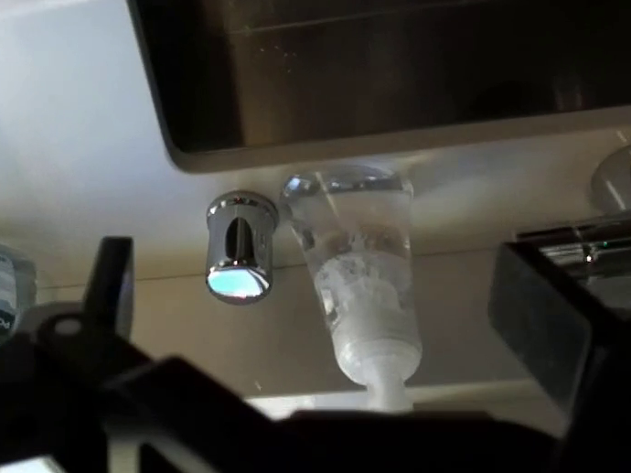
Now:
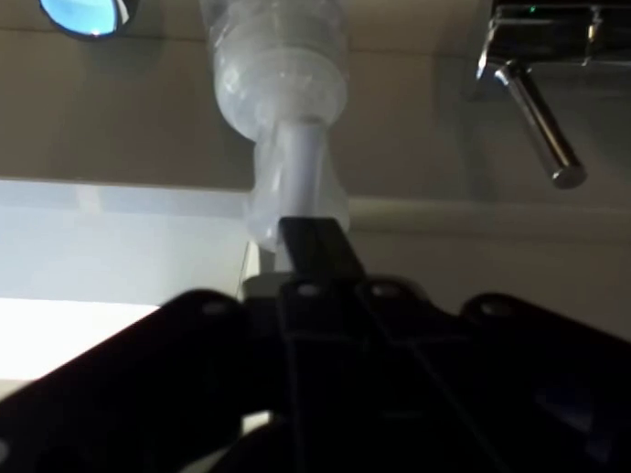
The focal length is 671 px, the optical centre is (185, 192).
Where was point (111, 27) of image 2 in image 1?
[258, 291]
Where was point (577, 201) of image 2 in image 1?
hidden
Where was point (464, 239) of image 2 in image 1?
[536, 401]
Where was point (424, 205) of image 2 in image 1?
[499, 384]
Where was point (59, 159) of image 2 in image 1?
[233, 380]
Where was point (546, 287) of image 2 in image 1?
hidden
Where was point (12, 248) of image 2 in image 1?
hidden
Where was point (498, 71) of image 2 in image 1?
hidden
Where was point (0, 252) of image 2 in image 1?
hidden
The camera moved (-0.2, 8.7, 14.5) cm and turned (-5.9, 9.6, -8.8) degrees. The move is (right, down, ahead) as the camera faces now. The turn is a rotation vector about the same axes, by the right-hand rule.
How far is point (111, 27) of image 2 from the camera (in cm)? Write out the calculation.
In image 1: (258, 291)
Lens distortion: small
Corrected for the turn = (258, 291) rotated by (5.9, -9.6, 8.8) degrees = (135, 222)
Disparity in y = 222 − 27 = 195 px
Pixels from centre = 222 − 192 = 30 px
Depth = (focal length × move down − pixels from centre × move ahead) / disparity = (671 × 8.7 − 30 × 14.5) / 195 = (5837.7 − 435) / 195 = 5402.7 / 195 = 27.7 cm
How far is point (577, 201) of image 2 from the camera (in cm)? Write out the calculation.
In image 1: hidden, so can't triangulate
Depth ≈ 29.1 cm
